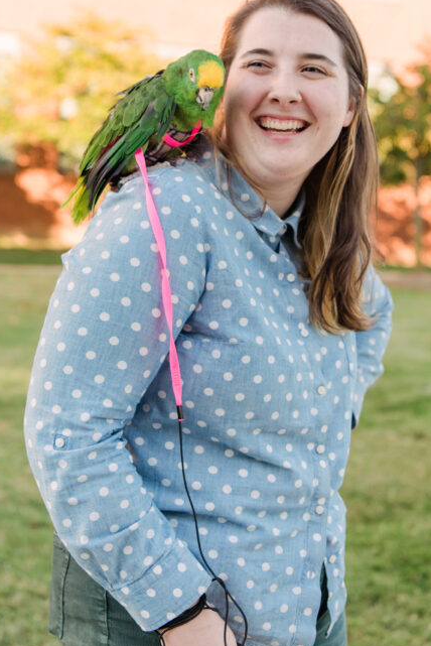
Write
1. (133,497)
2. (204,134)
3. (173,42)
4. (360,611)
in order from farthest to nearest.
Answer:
(173,42) > (360,611) > (204,134) > (133,497)

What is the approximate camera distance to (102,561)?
1.33 m

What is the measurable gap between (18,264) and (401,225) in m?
10.1

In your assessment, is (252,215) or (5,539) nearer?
(252,215)

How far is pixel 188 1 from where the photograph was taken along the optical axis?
19.8 meters

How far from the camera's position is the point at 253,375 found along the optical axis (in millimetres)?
1420

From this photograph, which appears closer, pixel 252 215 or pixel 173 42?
pixel 252 215

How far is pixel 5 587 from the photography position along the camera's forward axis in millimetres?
3815

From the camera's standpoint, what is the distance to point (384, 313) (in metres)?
2.04

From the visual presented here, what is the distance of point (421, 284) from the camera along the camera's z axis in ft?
48.0

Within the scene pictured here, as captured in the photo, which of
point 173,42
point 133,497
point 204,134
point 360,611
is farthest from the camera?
point 173,42

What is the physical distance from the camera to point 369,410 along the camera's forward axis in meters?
6.83

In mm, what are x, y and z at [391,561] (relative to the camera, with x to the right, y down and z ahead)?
(775, 1049, 4163)

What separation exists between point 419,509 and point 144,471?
11.9 feet

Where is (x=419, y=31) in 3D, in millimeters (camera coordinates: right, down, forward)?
(4864, -6926, 21465)

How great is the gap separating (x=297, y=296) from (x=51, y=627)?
684 millimetres

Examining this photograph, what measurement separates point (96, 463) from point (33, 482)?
392 cm

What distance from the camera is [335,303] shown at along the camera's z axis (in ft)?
5.40

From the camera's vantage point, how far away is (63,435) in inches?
51.8

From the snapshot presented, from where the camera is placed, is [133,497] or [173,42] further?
[173,42]

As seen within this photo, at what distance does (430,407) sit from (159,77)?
5.67 m

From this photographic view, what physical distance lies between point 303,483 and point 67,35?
1673 centimetres

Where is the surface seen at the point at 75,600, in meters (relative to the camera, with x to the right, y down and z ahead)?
(-0.22, 0.44, 1.49)
